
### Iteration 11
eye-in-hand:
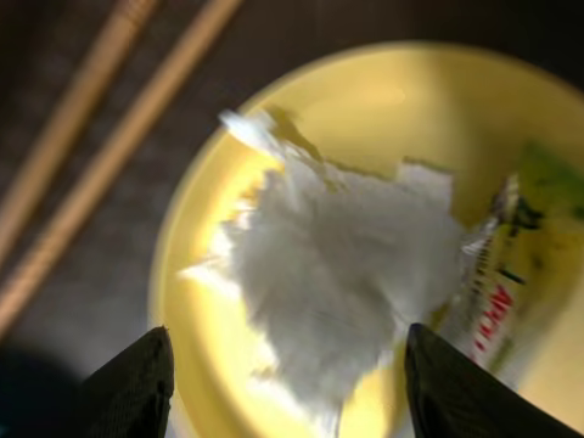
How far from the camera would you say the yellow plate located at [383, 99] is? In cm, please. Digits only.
15.5

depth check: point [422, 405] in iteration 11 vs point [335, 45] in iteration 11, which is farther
point [335, 45] in iteration 11


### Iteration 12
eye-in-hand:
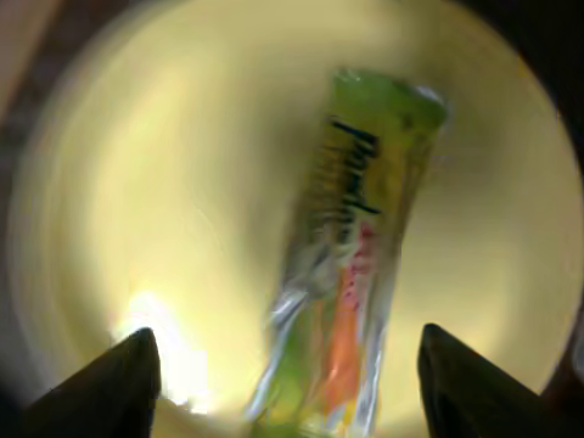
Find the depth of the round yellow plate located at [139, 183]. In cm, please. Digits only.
14.6

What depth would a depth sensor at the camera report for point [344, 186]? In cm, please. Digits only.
14.1

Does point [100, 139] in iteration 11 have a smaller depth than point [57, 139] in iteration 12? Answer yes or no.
No.

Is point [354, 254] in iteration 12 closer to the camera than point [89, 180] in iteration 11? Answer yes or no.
Yes.

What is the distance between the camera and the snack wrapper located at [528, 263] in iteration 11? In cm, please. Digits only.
14.4

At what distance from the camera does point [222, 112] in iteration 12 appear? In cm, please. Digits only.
14.6

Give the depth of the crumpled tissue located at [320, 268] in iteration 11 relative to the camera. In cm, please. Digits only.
14.2

